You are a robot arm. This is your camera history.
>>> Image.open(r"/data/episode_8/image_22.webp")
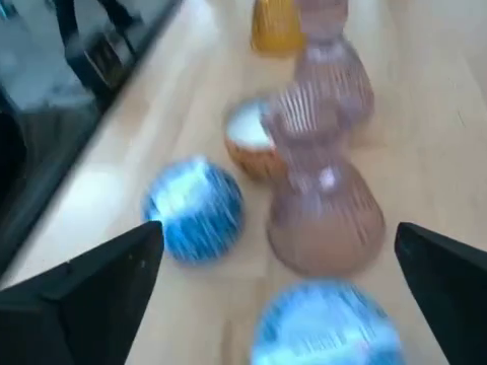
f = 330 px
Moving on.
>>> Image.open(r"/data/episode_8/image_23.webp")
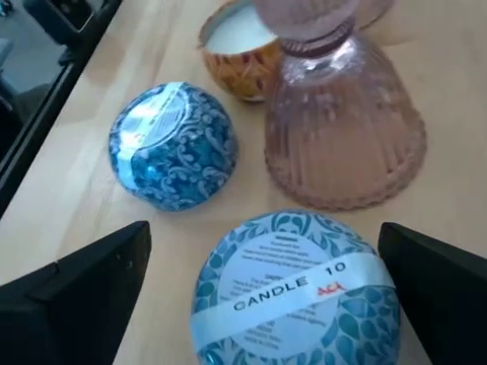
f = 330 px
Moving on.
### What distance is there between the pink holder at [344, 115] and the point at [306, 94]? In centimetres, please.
1.5 centimetres

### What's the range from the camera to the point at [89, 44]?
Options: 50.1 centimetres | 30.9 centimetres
30.9 centimetres

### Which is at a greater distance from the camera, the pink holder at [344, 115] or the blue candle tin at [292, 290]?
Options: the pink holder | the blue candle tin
the pink holder

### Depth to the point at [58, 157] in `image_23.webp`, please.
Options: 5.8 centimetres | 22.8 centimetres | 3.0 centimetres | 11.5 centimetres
22.8 centimetres

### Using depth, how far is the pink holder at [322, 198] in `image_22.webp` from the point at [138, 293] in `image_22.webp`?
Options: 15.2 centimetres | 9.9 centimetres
9.9 centimetres

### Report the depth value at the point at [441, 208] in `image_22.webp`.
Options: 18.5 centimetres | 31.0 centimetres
18.5 centimetres

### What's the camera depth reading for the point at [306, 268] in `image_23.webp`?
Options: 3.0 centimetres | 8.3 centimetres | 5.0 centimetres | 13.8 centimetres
8.3 centimetres

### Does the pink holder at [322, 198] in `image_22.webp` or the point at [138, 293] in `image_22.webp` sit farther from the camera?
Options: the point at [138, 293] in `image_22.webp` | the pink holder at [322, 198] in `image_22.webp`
the pink holder at [322, 198] in `image_22.webp`

